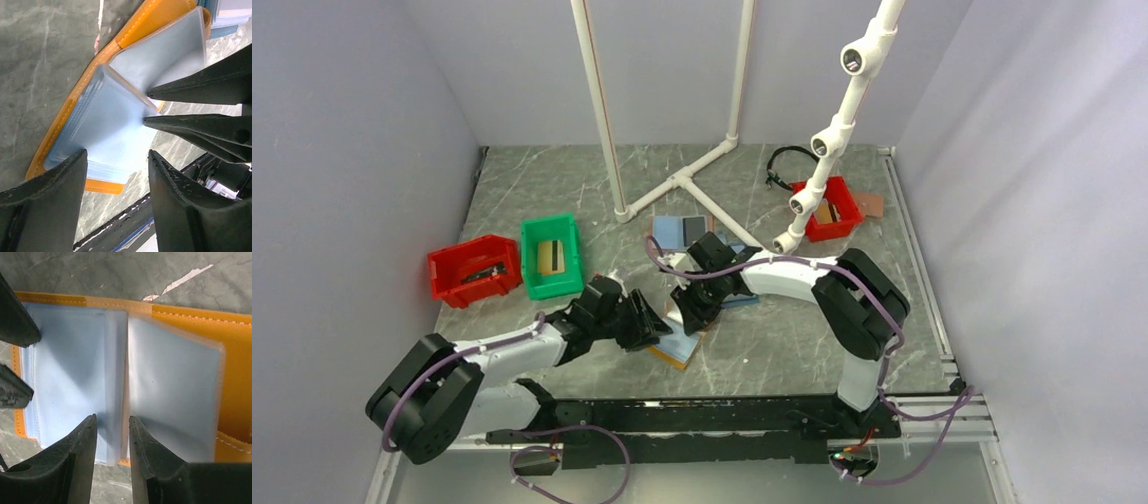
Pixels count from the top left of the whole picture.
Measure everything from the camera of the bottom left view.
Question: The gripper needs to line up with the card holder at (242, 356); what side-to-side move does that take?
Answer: Roughly 60 millimeters right for the card holder at (242, 356).

